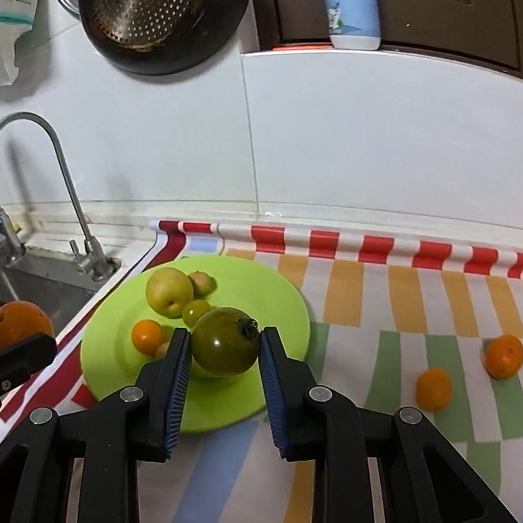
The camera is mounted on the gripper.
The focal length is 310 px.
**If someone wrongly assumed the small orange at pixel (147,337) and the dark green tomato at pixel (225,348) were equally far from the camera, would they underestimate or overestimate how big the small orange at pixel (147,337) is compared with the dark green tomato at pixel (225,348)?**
Underestimate

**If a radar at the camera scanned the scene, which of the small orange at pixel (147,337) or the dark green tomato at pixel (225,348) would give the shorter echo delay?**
The dark green tomato

